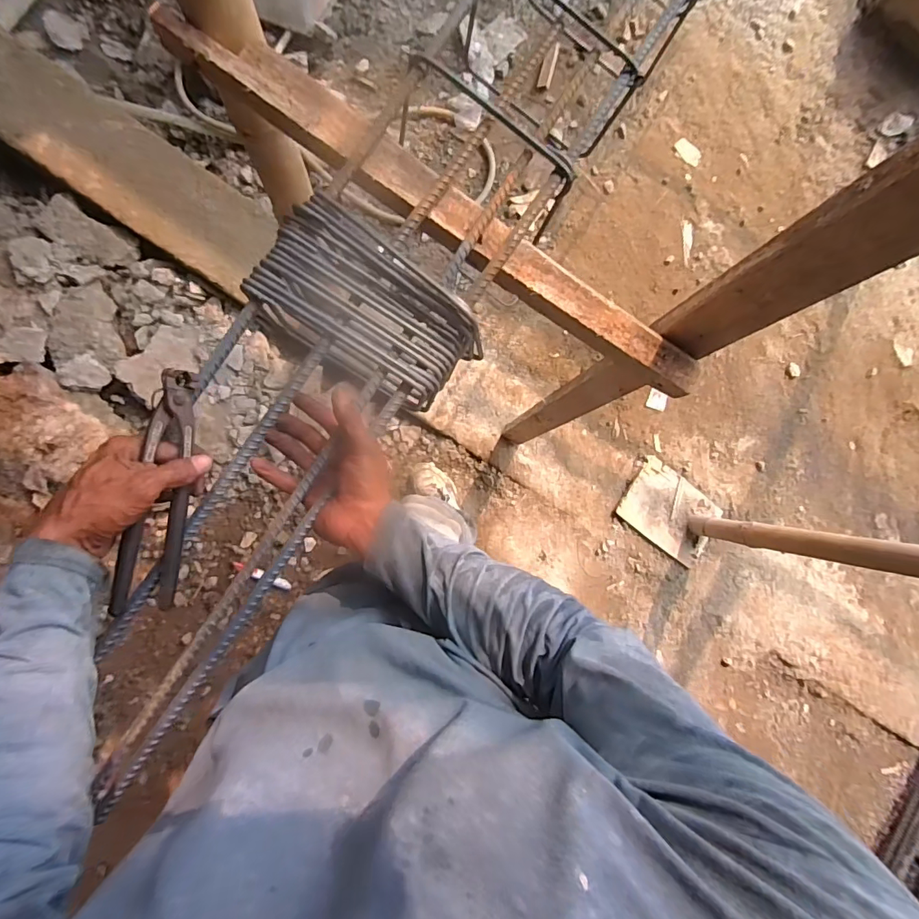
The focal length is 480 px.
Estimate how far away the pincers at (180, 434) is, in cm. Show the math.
Opposite edges: (166, 369), (123, 614)
Physical span ~ 22.6 cm
Span in the image = sqrt((166 - 123)**2 + (614 - 369)**2) = 249 px
Distance from the camera = focal length * physical span / span in the image = 480 * 22.6 / 249 = 43.6 cm
